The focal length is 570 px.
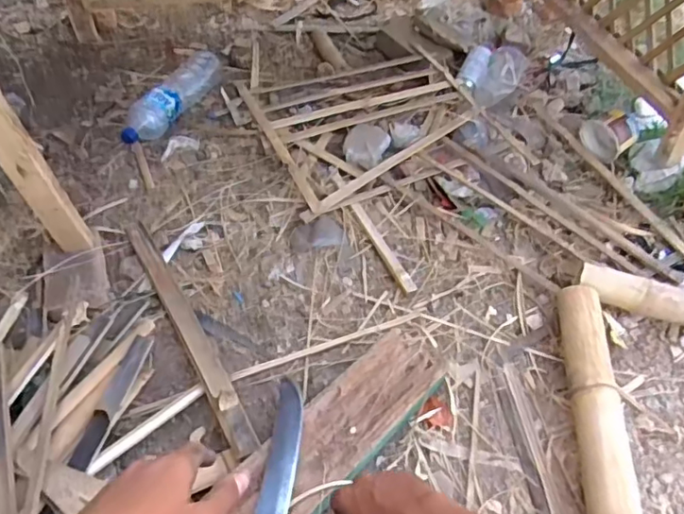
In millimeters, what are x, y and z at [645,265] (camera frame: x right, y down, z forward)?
(544, 14, 1013)

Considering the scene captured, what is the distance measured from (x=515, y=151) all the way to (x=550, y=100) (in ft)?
0.84

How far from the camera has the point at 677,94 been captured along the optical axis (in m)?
1.09

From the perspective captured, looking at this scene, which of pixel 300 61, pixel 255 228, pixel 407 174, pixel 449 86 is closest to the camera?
pixel 255 228

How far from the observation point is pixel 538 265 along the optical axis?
1.07 meters

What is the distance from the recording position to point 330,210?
3.596 feet

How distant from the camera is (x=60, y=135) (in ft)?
4.02

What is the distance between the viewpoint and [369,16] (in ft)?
5.38

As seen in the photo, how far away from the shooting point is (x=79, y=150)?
119.9 centimetres

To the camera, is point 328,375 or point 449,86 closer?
point 328,375

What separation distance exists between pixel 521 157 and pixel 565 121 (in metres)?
0.20

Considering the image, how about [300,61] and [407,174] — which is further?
[300,61]

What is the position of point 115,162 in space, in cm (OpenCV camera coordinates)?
(-47.4, -19.7, 118.4)

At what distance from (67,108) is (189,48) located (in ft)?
1.18

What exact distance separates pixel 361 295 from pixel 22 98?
963 millimetres

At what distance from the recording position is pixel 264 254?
1.03 meters

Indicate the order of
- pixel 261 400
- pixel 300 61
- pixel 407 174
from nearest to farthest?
pixel 261 400, pixel 407 174, pixel 300 61

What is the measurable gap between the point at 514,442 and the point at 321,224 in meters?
0.51

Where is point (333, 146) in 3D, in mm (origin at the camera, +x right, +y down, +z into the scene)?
(-18, -250, 1283)

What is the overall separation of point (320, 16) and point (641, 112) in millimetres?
900

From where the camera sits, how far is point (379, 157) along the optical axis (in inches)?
47.42

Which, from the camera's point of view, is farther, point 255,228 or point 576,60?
point 576,60

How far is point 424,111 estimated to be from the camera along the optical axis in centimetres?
134.2
